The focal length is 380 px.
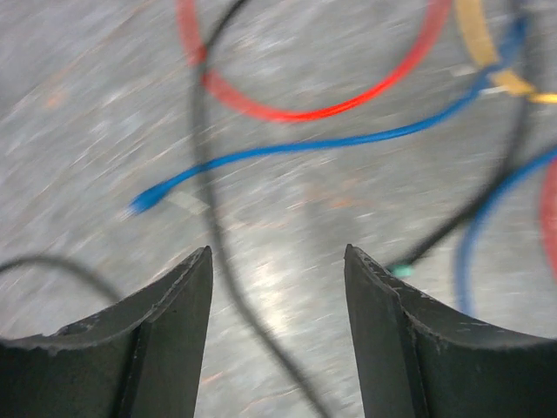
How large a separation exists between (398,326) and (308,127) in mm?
228

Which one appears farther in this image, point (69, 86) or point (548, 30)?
point (69, 86)

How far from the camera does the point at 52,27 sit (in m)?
0.322

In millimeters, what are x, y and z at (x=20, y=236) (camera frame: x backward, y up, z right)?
(-329, -24, -225)

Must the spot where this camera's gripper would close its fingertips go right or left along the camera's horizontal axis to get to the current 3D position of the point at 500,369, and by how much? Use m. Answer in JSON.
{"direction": "right", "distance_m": 0.027}

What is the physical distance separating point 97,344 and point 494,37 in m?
0.317

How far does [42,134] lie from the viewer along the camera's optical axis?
1.067 ft

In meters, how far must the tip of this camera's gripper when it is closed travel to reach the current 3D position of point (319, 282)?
0.150

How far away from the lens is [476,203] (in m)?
0.273

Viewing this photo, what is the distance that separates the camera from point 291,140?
0.293 m

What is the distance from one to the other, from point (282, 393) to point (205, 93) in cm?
24.5

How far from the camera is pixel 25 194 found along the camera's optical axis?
1.077ft

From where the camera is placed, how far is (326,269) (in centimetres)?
29.0

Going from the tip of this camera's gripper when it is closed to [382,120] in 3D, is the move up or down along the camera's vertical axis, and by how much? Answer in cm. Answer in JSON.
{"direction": "up", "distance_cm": 8.6}

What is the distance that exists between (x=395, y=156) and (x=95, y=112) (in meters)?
0.247

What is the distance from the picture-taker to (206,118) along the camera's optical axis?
0.303m

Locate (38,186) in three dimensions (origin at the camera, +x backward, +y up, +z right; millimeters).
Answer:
(-326, 19, -206)

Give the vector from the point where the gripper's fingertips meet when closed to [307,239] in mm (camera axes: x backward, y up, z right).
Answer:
(-143, -4, 22)

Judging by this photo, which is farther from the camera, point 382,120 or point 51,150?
point 51,150

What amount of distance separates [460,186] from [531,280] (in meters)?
0.085

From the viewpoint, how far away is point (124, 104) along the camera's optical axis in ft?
1.028

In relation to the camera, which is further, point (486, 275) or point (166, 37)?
point (166, 37)

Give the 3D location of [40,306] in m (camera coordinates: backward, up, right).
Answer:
(-0.326, -0.085, -0.206)

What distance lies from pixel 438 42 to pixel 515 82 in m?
0.062

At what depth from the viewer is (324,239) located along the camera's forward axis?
0.952 ft
